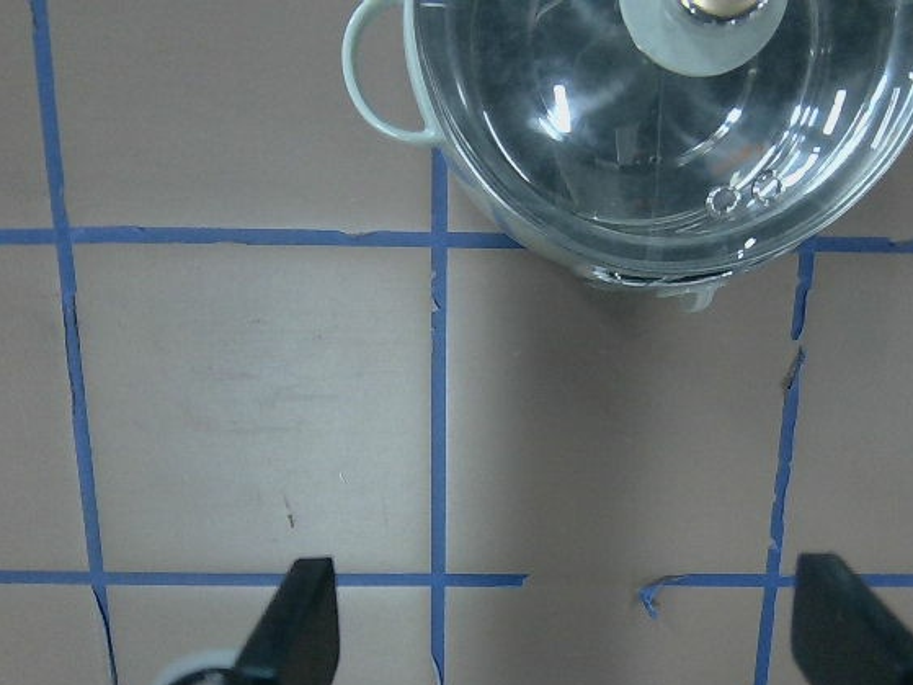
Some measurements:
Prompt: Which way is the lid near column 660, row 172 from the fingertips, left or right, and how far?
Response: Roughly 6.9 centimeters to the right for the lid near column 660, row 172.

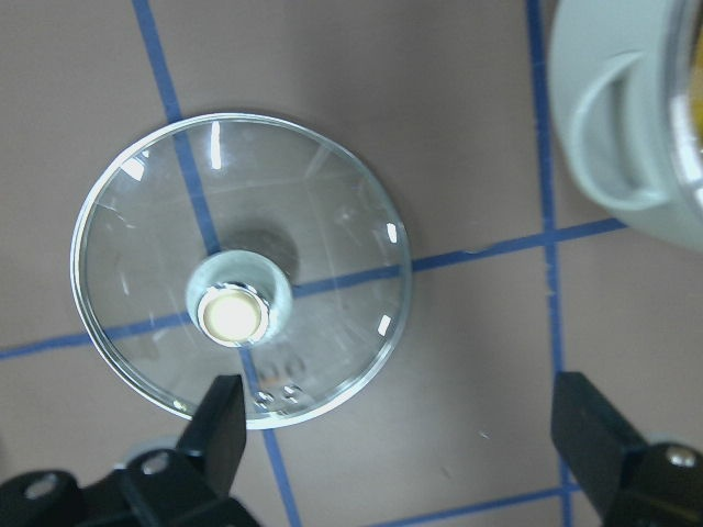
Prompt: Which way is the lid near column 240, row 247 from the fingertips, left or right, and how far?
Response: Roughly 10.1 centimeters to the left for the lid near column 240, row 247.

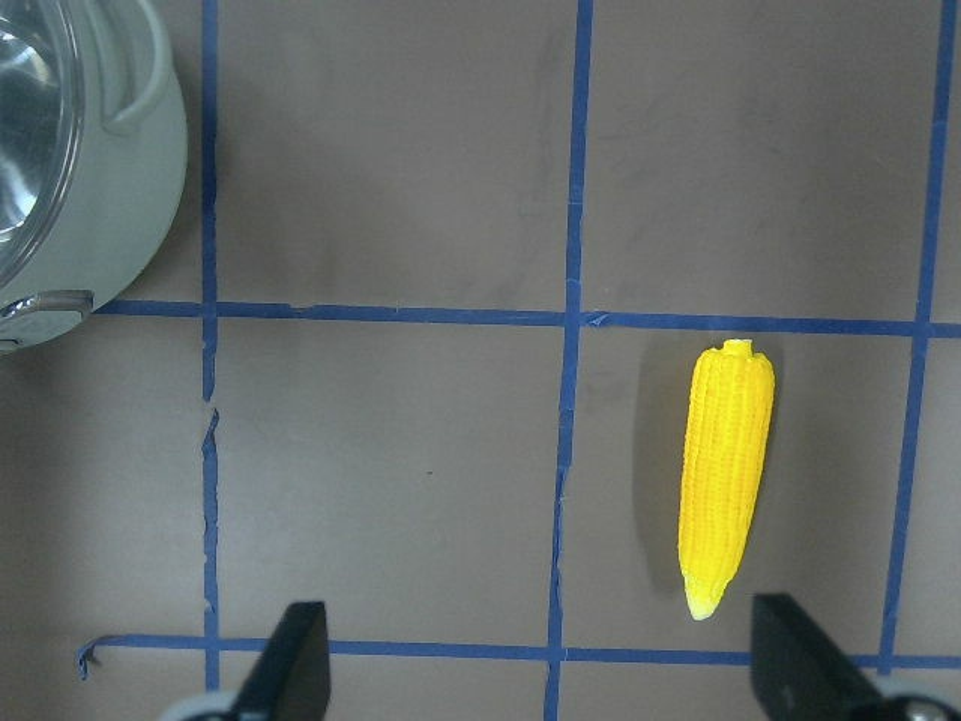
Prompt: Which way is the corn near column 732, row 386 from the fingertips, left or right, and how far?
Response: Roughly 13.9 centimeters to the right for the corn near column 732, row 386.

